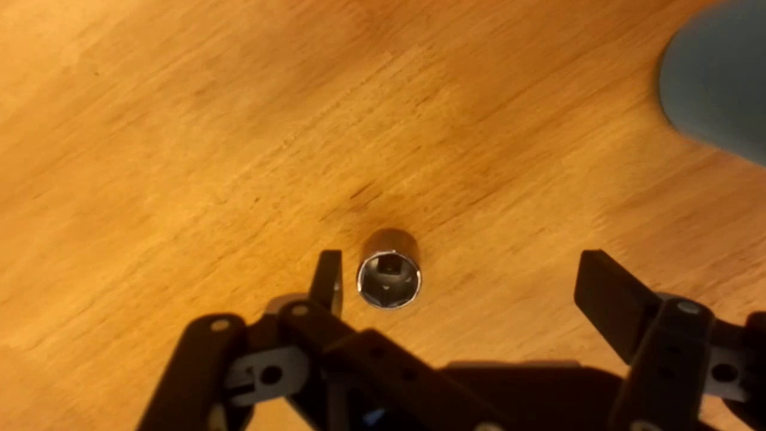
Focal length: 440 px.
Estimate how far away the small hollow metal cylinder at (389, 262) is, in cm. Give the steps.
True span ≈ 3.6 cm
Opposite edges: (389, 228), (389, 308)
Apparent span = 308 - 228 = 80 px
Depth = focal length × true span / apparent span = 440 × 3.6 / 80 = 19.8 cm
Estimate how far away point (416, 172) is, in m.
0.19
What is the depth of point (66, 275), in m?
0.22
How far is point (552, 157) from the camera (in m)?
0.19
